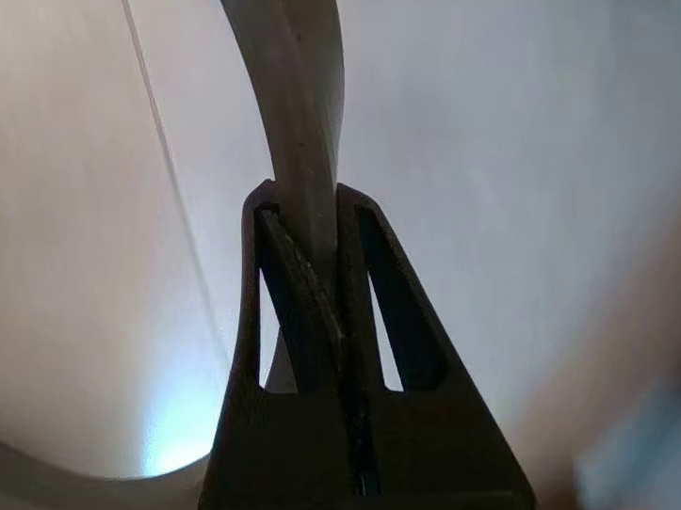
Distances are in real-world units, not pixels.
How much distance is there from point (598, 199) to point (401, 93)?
0.24 meters

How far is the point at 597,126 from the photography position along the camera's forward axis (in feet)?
1.59

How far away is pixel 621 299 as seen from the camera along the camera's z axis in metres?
0.67

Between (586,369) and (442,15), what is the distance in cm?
51.9

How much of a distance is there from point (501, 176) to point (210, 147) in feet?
0.77

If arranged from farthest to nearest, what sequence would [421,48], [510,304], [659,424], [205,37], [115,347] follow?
[659,424] > [510,304] > [115,347] > [421,48] > [205,37]

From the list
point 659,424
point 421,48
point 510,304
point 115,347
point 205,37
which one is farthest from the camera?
point 659,424

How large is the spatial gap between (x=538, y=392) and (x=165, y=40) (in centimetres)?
60.3

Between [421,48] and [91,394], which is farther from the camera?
[91,394]

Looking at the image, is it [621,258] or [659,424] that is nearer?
[621,258]

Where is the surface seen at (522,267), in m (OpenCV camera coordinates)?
(0.162, 0.011, 0.571)

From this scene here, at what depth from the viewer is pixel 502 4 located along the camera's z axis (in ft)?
1.24

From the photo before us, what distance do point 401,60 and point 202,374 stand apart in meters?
0.30

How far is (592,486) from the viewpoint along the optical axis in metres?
1.00

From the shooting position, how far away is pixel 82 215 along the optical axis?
1.190 ft

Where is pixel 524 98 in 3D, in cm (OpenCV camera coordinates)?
(12.6, -11.0, 43.5)

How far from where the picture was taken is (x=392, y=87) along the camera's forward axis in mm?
386

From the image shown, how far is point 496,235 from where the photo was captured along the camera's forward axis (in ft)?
1.73

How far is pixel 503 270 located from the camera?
56.3cm

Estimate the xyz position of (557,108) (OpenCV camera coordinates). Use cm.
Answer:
(15.5, -10.7, 45.5)

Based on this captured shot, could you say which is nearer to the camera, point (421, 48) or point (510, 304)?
point (421, 48)

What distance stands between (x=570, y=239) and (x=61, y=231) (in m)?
0.43

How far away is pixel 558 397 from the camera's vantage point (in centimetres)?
76.5
